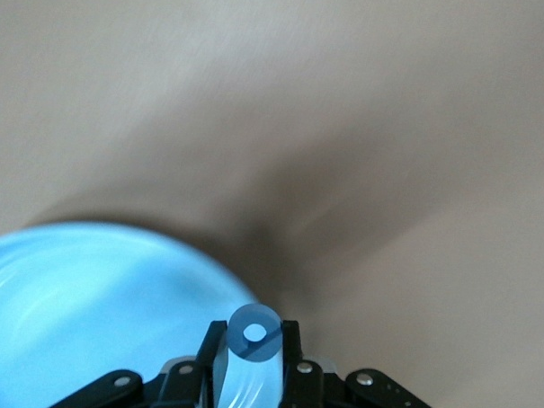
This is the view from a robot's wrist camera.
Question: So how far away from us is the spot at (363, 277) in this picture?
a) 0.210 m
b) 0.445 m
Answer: a)

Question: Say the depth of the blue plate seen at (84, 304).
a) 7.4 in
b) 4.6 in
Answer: a)

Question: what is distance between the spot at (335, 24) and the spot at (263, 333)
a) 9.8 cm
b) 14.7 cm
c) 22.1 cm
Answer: b)

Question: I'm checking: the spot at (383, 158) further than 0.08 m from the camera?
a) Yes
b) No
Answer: a)

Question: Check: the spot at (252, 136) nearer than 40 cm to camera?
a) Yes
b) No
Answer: a)

